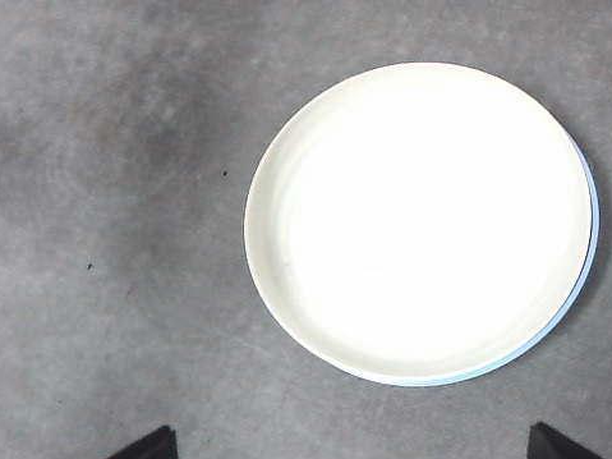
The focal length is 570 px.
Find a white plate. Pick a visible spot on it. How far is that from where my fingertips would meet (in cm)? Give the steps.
Where the fingertips would meet: pixel (357, 443), depth ≈ 12.3 cm
White plate: pixel (420, 229), depth ≈ 36.7 cm
Ahead = object depth - fingertip depth = 36.7 - 12.3 = 24.4 cm
Right of the fingertips ≈ 4.3 cm
Down from the fingertips ≈ -7.8 cm
Distance = √(ahead² + right² + down²) = √(24.4² + 4.3² + (-7.8)²) = 26.0 cm
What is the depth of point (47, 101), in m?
0.489
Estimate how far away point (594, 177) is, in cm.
35.4
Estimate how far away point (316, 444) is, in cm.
34.6
